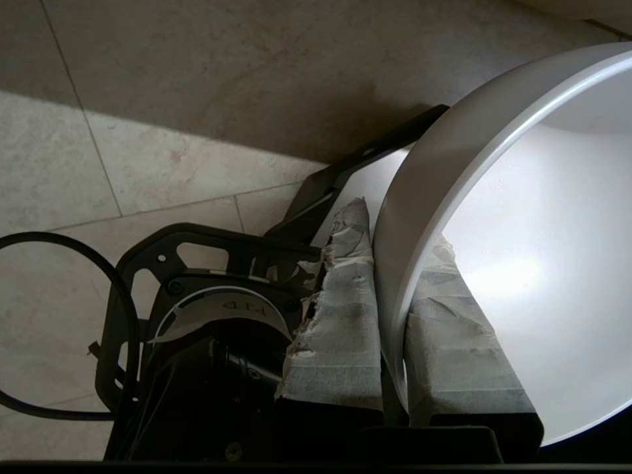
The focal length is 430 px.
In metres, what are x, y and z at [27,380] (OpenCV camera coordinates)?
(-0.518, 0.260, 0.802)

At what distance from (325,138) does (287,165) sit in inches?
3.07

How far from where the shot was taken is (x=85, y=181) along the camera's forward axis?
0.690 metres

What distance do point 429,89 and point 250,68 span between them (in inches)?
11.60

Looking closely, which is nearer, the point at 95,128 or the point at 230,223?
the point at 95,128

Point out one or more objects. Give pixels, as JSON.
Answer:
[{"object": "dish", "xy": [582, 250]}]

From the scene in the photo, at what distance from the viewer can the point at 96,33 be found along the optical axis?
618mm

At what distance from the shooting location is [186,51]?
2.110ft

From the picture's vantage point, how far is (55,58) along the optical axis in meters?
0.623

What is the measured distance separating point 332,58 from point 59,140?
0.428 metres

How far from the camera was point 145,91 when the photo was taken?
0.655 meters

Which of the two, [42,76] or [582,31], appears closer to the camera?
[42,76]

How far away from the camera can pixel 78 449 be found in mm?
877

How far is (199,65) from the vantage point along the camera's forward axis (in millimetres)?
652

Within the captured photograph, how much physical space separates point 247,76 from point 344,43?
0.159 meters

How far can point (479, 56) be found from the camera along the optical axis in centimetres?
70.7

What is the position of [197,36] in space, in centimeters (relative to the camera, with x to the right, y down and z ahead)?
(-17.1, -29.0, 63.8)
